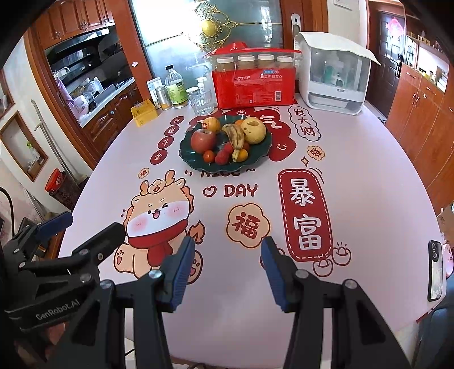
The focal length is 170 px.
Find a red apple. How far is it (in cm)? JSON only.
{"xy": [204, 138], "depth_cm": 39.6}
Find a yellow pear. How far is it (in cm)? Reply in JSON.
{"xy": [254, 130], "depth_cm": 39.2}
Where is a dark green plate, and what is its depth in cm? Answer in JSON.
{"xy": [259, 150], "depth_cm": 40.4}
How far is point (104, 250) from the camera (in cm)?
9.7
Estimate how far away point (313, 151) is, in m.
0.40
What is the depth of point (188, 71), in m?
0.61
